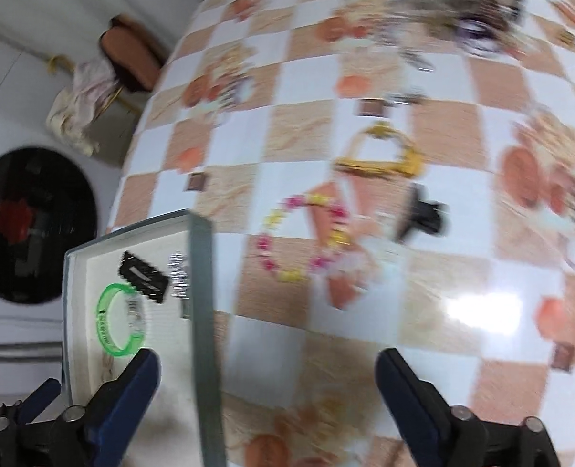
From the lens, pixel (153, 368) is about 9.0 centimetres away.
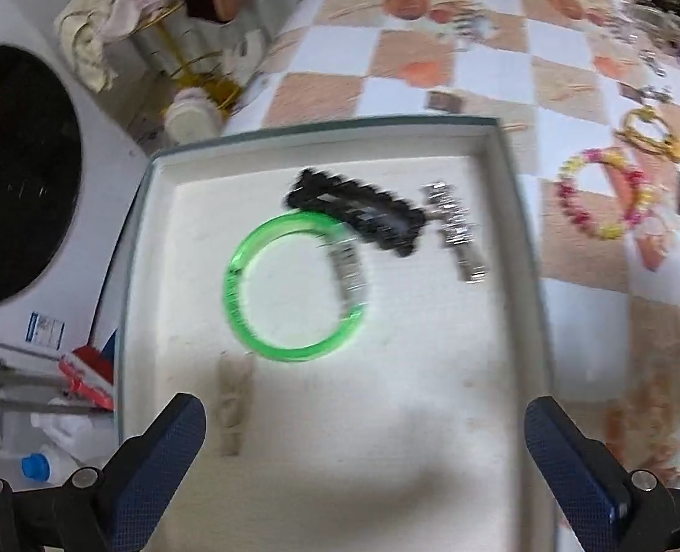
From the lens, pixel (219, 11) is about 57.4 centimetres away.
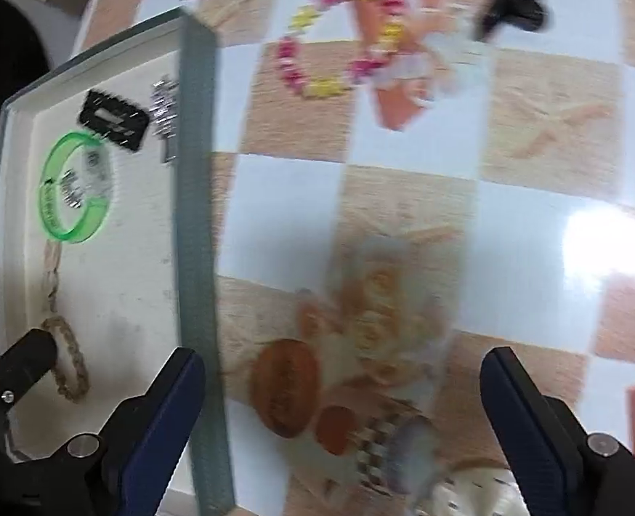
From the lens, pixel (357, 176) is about 20.7 centimetres away.
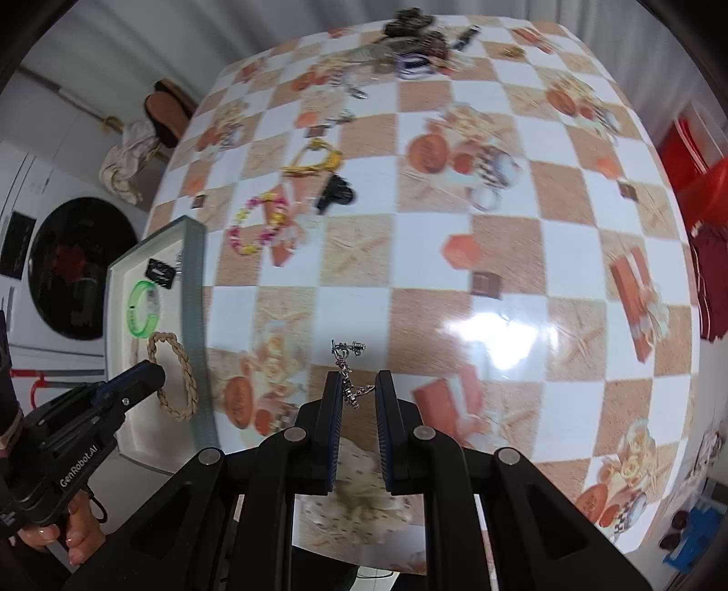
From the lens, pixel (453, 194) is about 21.4 centimetres away.
